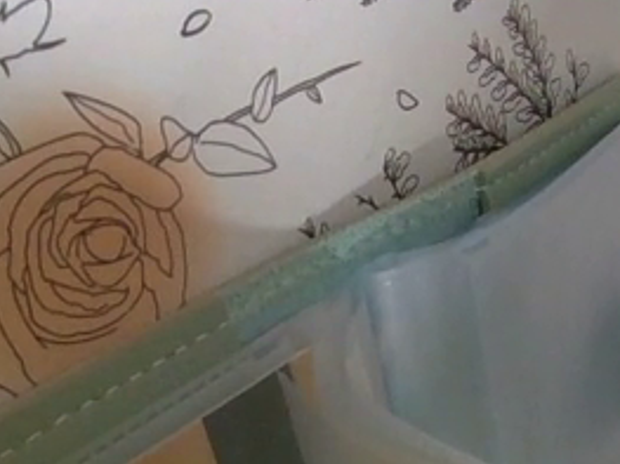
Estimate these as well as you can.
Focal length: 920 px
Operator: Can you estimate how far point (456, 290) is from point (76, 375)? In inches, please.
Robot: 2.3 inches
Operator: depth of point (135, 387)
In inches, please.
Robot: 3.6 inches
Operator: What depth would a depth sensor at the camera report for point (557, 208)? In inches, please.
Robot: 5.7 inches
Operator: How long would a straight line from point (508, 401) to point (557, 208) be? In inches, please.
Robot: 1.2 inches
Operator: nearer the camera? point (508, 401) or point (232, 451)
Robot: Point (232, 451)
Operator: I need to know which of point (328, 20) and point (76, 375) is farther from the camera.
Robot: Point (328, 20)
